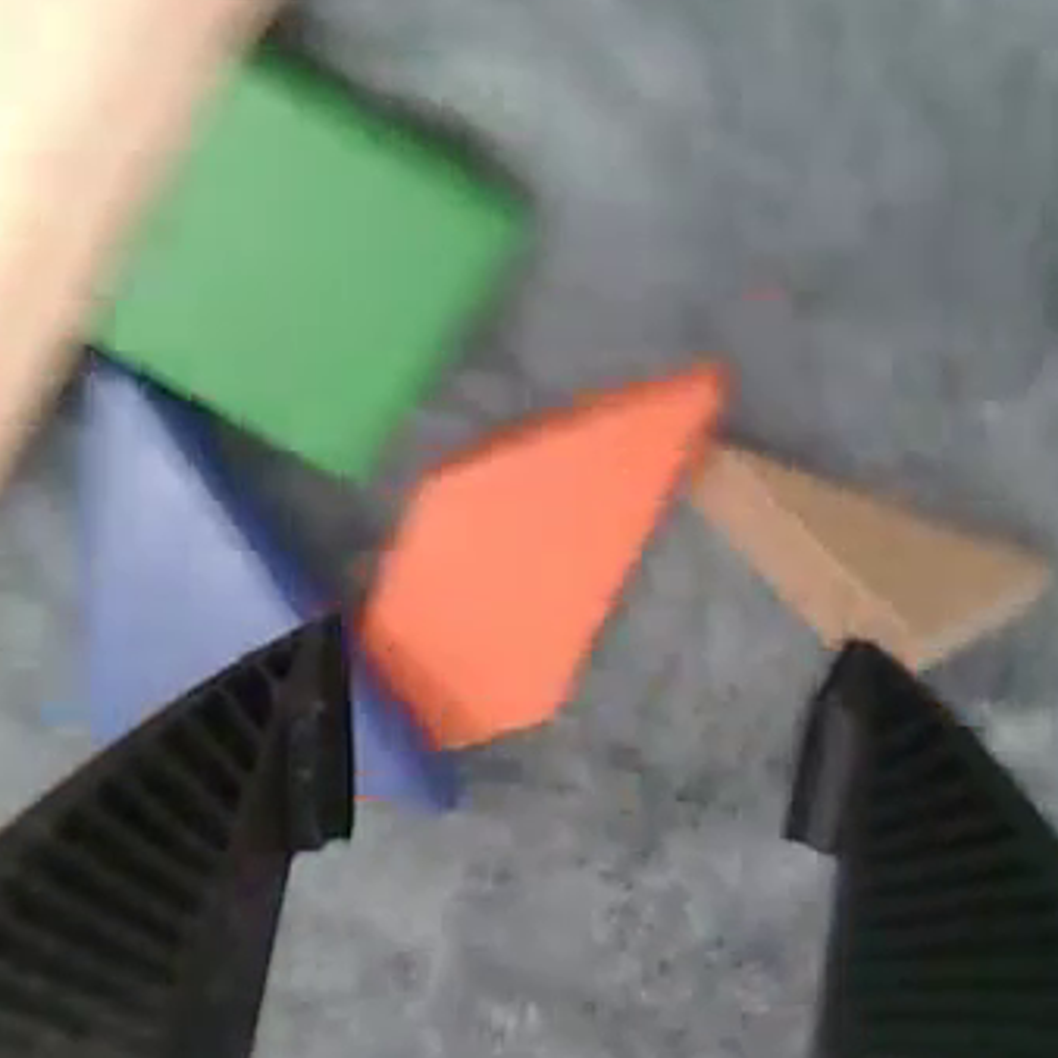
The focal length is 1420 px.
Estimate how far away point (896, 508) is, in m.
0.168
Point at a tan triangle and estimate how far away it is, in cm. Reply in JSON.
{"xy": [881, 561], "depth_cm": 16.0}
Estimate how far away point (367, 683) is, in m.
0.169
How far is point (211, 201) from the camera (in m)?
0.145
